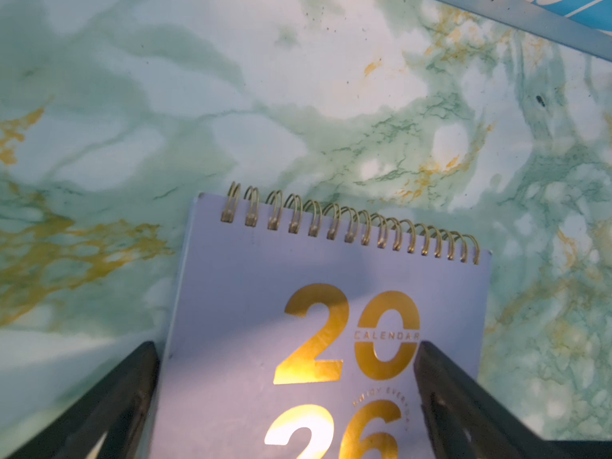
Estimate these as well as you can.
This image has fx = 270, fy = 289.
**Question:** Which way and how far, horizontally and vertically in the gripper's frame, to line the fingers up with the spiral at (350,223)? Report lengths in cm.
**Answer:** In the tool frame, pointing the fingers straight at the spiral at (350,223) calls for a shift of 3.0cm to the right and 2.8cm up.

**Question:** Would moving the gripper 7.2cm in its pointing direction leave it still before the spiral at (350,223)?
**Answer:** nope

